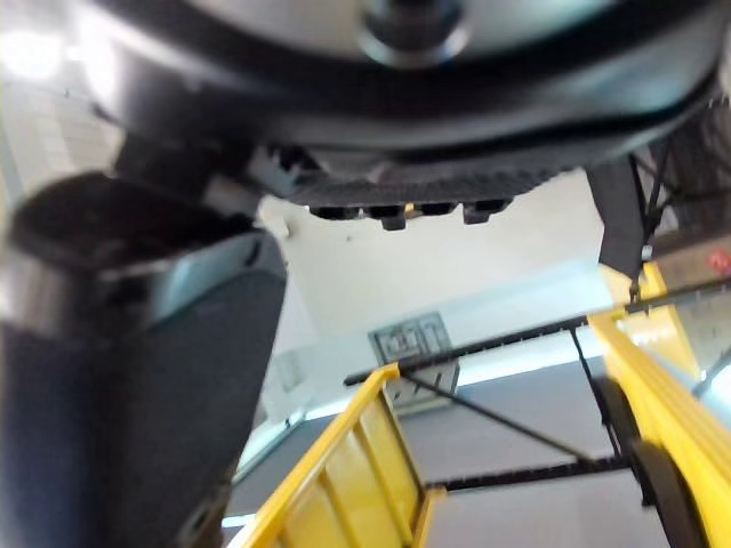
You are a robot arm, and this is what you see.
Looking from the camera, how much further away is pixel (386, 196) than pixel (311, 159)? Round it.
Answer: About 2 centimeters.
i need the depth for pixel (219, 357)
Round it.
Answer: About 6 centimeters.
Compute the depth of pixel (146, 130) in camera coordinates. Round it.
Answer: About 5 centimeters.
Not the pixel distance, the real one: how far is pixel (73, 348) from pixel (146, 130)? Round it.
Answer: About 3 centimeters.
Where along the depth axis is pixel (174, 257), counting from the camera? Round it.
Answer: About 4 centimeters.
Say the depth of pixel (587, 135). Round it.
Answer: About 5 centimeters.
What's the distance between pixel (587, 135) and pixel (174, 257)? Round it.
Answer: About 6 centimeters.
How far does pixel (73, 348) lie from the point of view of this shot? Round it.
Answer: About 4 centimeters.
